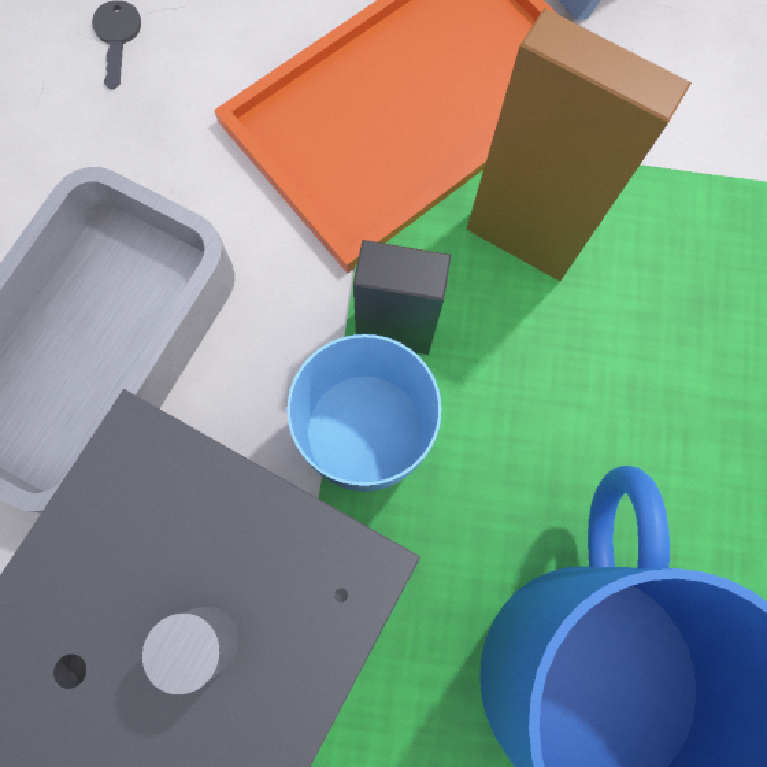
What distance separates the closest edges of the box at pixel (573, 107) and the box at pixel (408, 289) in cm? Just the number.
4.7
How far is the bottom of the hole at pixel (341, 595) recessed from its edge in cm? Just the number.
0.4
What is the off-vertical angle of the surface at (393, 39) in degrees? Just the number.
90
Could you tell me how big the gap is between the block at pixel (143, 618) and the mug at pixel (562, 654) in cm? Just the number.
4.4
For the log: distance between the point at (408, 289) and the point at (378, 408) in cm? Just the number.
7.3
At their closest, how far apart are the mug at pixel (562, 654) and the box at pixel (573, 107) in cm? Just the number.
9.4
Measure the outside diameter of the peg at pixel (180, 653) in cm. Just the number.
2.1
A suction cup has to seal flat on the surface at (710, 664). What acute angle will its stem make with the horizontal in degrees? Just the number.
0
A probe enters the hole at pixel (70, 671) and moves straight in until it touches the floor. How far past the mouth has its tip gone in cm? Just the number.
1.2
